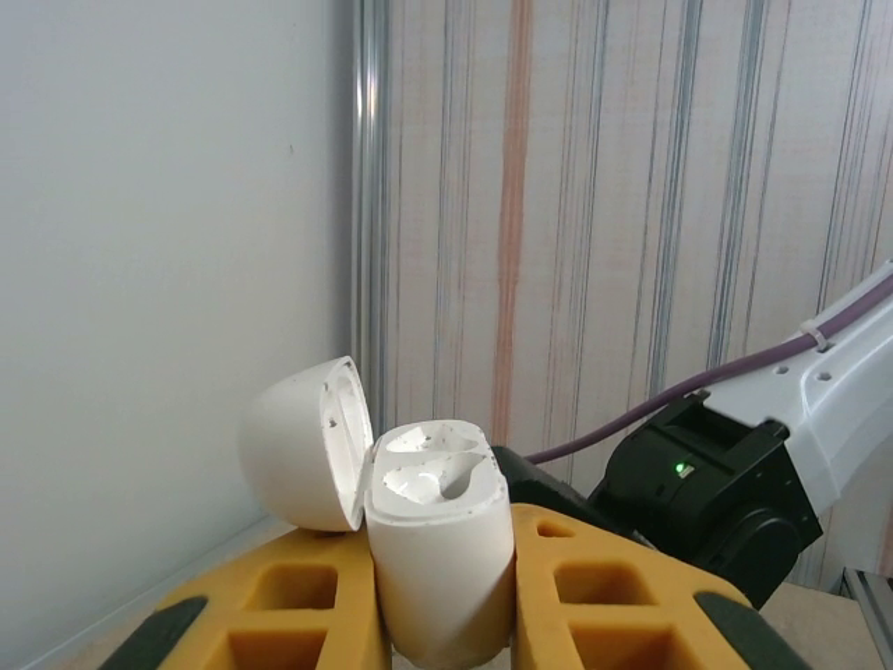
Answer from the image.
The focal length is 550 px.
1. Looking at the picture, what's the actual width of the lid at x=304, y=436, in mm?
20
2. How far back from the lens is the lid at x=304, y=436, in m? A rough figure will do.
0.07
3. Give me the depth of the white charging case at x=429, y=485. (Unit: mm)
73
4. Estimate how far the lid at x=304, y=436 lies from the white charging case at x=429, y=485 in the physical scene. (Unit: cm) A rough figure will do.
2
